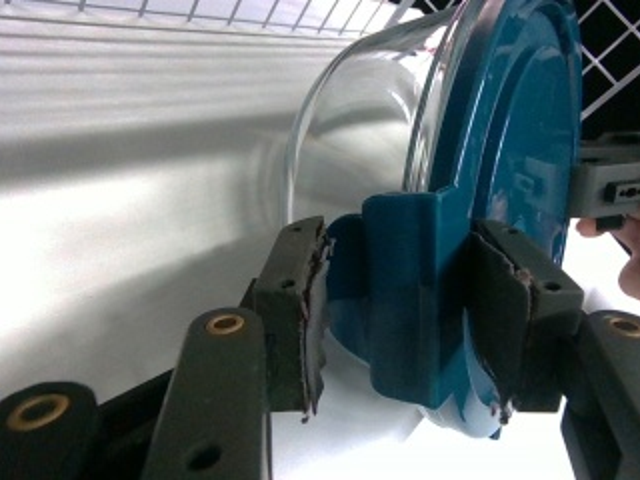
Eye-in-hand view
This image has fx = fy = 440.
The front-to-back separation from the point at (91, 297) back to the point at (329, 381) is 0.04 m.
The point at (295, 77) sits 0.25 m from the camera.
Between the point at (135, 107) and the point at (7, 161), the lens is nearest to the point at (7, 161).
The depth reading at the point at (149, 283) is 0.14 m.
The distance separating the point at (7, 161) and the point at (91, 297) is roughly 0.05 m.
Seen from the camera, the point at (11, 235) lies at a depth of 0.13 m.
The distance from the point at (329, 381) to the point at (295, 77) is 0.17 m.
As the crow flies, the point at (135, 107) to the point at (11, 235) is 0.07 m.
